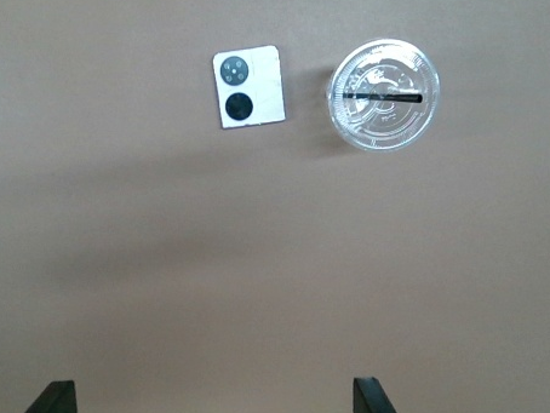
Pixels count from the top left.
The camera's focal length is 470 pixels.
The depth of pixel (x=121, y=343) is 61.9 cm.
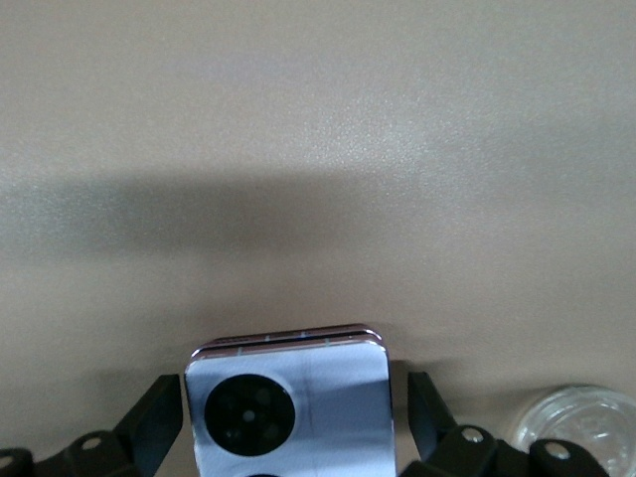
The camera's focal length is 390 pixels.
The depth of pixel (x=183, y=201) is 14.0 cm.
